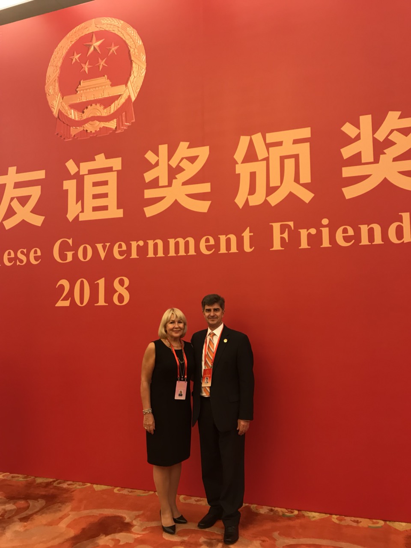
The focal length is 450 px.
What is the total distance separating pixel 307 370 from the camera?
3.09m

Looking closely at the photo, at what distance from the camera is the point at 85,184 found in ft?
12.3

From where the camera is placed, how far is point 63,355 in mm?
3703

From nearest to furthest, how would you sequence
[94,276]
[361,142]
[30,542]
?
1. [30,542]
2. [361,142]
3. [94,276]

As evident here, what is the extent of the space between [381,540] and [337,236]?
1.87 meters

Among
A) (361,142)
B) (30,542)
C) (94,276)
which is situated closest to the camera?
(30,542)

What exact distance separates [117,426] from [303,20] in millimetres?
3325

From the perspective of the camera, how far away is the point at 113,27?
3795 millimetres

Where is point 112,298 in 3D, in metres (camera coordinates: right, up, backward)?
(-0.74, -0.20, -3.61)

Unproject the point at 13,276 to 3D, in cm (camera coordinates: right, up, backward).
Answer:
(-166, -2, -391)

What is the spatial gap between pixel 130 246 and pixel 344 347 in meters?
1.78

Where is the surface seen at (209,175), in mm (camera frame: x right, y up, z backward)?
(28, 745, -3432)

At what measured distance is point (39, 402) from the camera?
3736mm

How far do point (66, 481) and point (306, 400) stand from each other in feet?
6.58

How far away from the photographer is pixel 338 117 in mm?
3168

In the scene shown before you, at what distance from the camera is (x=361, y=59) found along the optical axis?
3.13 metres

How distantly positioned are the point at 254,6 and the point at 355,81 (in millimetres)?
979

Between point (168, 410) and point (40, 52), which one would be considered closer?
point (168, 410)

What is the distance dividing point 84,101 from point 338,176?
7.30ft

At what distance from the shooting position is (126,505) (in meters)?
3.11

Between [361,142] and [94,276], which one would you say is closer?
[361,142]

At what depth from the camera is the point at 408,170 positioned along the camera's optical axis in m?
2.99
